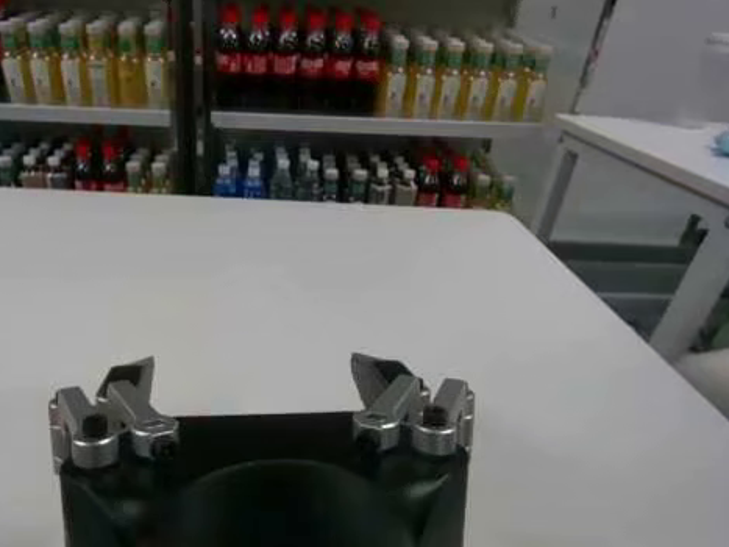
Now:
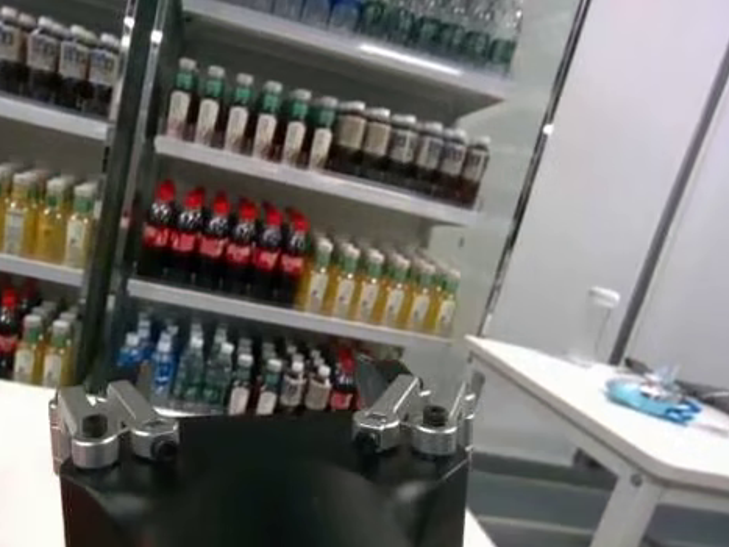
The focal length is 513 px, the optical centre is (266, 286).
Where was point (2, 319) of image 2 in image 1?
[107, 169]
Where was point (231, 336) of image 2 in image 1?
[315, 154]
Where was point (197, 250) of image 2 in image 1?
[271, 71]
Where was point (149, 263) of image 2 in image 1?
[227, 92]
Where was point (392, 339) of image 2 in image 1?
[477, 133]
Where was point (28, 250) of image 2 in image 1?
[116, 100]
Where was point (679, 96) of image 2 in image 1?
out of view
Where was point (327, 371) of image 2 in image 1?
[412, 173]
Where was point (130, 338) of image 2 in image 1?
[221, 168]
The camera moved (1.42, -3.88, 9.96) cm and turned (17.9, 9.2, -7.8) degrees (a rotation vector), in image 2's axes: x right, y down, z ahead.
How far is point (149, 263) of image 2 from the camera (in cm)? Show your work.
In image 1: (227, 92)
Lens distortion: small
Without the rotation = (227, 92) rotated by (-17.9, -9.2, 7.8) degrees = (163, 250)
Shift in x = 163 - 149 = 14 px
Pixels from centre = 163 - 266 = -103 px
Depth = (focal length × move right - pixels from centre × move ahead) / shift = (513 × 1.42 - (-103) × 9.96) / 14 = (728.46 - (-1025.88)) / 14 = 1754.34 / 14 = 125.3 cm
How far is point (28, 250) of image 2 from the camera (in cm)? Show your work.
In image 1: (116, 100)
Lens distortion: small
Without the rotation = (116, 100) rotated by (-17.9, -9.2, 7.8) degrees = (51, 239)
Shift in x = 51 - 28 = 23 px
Pixels from centre = 51 - 266 = -215 px
Depth = (focal length × move right - pixels from centre × move ahead) / shift = (513 × 1.42 - (-215) × 9.96) / 23 = (728.46 - (-2141.4)) / 23 = 2869.86 / 23 = 124.8 cm
